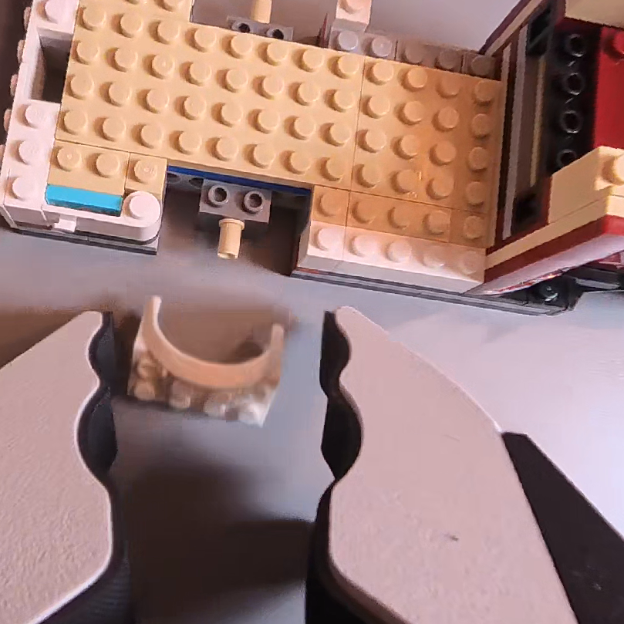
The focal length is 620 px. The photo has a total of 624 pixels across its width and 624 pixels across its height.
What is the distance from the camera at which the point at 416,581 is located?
0.234 feet

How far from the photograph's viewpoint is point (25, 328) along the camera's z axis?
0.137 meters

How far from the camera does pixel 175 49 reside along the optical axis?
0.453 ft

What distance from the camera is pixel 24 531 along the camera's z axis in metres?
0.070

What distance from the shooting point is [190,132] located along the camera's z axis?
13.4cm

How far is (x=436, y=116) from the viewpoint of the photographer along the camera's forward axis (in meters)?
0.148

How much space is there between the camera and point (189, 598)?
0.135 metres

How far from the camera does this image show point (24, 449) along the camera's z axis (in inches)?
3.25

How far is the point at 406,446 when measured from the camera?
92 millimetres
